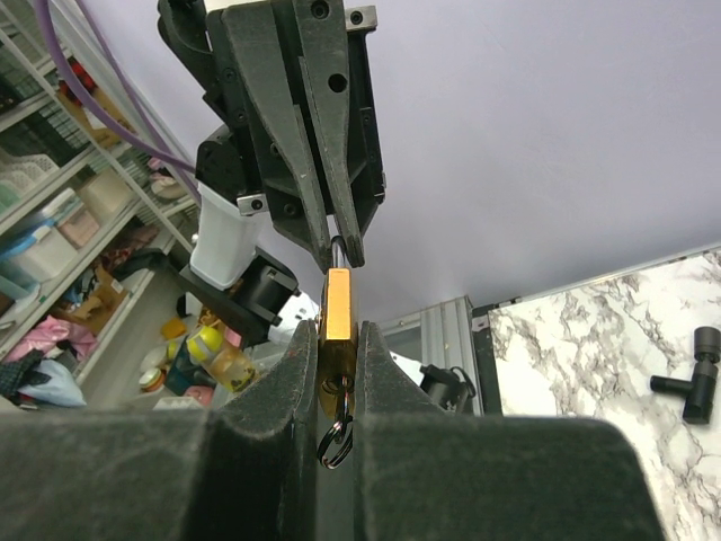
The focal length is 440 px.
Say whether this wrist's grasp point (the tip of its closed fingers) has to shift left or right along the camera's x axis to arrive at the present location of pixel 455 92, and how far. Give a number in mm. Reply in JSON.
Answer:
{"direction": "right", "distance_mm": 132}

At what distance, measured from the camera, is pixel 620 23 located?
53.0 centimetres

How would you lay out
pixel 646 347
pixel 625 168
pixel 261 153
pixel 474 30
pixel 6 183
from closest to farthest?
pixel 261 153, pixel 474 30, pixel 646 347, pixel 625 168, pixel 6 183

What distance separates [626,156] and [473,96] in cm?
24.4

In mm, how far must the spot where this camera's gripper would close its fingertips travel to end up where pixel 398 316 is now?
744

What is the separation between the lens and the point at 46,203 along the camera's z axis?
6.716ft

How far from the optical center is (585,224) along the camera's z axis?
2.339ft

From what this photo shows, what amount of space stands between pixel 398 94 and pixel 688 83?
1.233 ft

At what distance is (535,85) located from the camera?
0.58 m

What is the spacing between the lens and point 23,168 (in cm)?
204.0

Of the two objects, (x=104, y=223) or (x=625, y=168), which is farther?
(x=104, y=223)

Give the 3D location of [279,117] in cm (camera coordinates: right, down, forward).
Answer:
(-3.5, -6.5, 18.4)

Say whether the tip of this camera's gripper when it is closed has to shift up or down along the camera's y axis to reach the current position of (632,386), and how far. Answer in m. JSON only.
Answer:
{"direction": "down", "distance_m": 0.128}

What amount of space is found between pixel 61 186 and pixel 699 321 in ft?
8.41

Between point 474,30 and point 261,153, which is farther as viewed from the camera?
point 474,30

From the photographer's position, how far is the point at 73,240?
81.81 inches

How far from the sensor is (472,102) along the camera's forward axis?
607 millimetres

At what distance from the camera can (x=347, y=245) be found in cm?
16.5

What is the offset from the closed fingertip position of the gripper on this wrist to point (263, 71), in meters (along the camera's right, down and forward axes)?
(-0.036, -0.104, 0.035)

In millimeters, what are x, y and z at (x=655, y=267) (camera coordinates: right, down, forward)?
(459, -8, 690)

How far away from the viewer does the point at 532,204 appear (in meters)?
0.70

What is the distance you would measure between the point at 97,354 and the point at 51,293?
32.2 cm

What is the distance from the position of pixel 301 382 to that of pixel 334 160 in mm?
107

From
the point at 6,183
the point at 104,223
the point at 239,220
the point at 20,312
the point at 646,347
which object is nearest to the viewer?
the point at 239,220

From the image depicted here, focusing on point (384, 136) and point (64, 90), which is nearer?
point (384, 136)

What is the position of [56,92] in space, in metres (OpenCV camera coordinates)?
(-1.397, -0.820, 1.991)

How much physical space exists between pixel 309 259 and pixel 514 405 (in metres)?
0.72
